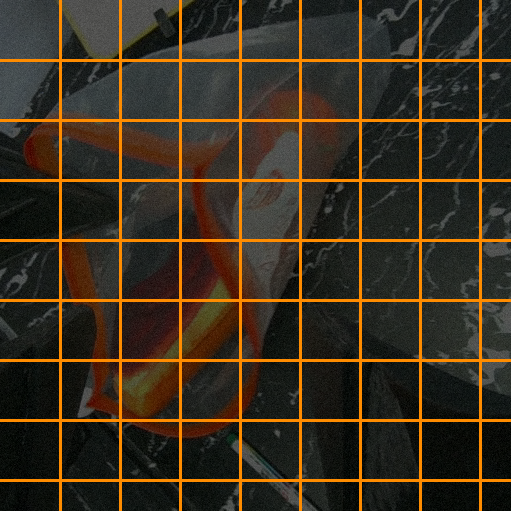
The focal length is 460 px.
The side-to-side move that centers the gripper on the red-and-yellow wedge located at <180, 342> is 0.6 in to the left.
